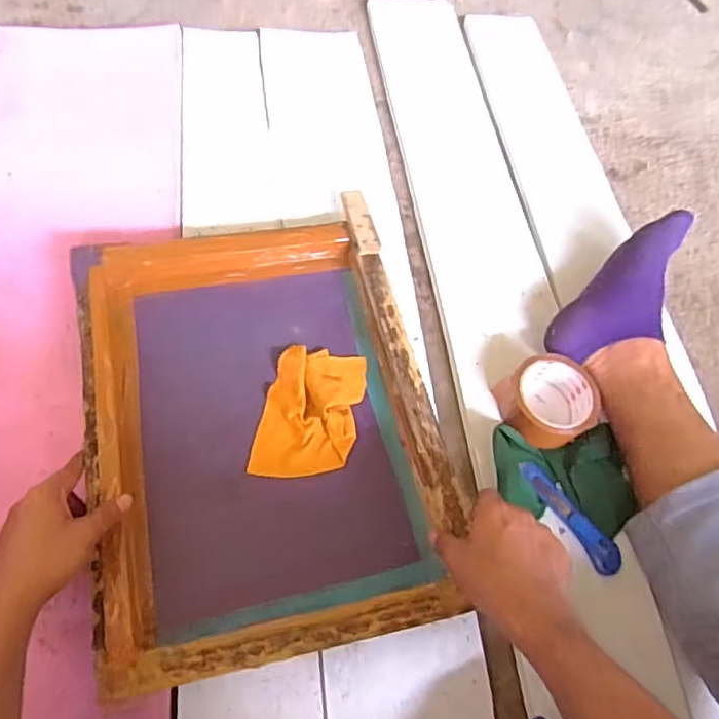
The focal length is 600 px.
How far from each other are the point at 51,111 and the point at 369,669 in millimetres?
775

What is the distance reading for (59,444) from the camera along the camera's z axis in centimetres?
63.0

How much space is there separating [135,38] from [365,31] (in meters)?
0.350

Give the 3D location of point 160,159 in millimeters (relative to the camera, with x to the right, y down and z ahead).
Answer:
(-264, -265, 771)

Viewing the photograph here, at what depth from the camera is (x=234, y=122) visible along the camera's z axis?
82.0cm

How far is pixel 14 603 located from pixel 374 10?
3.047 feet

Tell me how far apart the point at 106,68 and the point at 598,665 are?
893 millimetres

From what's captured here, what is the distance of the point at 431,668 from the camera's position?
0.596m

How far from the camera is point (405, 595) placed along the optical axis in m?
0.585

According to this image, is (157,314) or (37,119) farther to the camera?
(37,119)

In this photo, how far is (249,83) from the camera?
0.844 m

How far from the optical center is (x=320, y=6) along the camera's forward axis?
3.081 ft

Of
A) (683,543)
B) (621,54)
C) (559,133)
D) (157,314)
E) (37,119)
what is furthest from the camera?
(621,54)

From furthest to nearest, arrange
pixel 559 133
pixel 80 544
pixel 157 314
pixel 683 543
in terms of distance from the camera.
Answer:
pixel 559 133
pixel 157 314
pixel 683 543
pixel 80 544

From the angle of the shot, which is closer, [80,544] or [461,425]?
[80,544]

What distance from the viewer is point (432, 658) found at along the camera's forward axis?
599 mm

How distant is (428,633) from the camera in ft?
1.988

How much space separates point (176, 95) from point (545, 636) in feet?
2.549

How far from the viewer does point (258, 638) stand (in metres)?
0.542

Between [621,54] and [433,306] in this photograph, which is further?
[621,54]

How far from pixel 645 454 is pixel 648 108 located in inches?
23.08

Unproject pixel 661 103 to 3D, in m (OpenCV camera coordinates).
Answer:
(0.462, -0.396, 0.945)

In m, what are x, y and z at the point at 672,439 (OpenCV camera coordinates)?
(0.313, 0.078, 0.638)
